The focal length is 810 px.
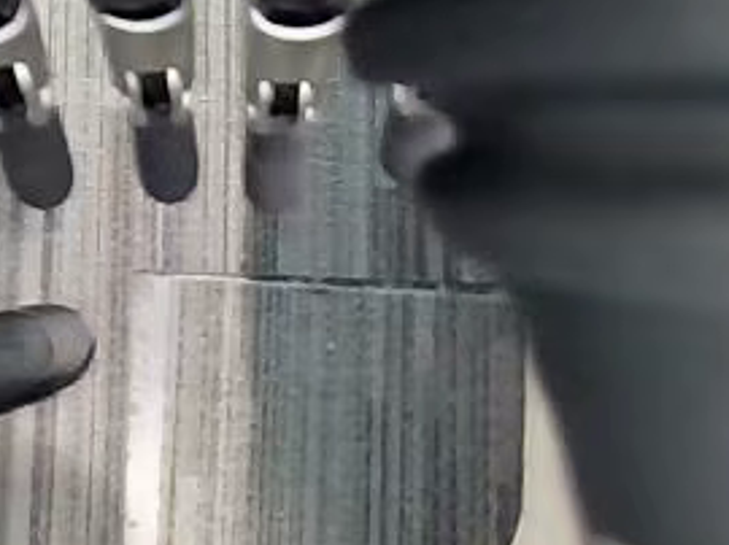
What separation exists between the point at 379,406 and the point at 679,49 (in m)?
0.549

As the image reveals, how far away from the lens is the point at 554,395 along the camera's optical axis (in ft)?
0.239

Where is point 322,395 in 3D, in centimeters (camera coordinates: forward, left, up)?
(58.3, 3.1, -8.7)

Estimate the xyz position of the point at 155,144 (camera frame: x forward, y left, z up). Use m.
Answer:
(0.193, 0.051, 0.031)

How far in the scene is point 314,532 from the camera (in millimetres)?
573

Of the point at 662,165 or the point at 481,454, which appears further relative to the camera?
the point at 481,454

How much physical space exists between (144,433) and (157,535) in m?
0.070

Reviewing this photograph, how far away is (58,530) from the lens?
20.86 inches

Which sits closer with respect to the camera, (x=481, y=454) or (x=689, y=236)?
(x=689, y=236)

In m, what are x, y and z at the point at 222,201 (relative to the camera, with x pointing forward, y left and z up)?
(0.577, 0.102, 0.051)

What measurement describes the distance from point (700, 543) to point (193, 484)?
52.3 cm

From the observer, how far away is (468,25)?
0.060 meters

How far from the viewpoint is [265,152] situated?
188mm

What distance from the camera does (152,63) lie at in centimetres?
15.9

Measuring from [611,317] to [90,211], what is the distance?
1.746ft

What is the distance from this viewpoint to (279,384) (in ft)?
1.888

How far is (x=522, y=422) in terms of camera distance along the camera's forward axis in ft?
2.032

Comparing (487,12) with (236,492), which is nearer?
(487,12)

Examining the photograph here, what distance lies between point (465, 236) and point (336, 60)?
94 millimetres

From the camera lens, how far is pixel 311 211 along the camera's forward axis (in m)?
0.594

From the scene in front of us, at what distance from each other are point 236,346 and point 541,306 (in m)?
0.516
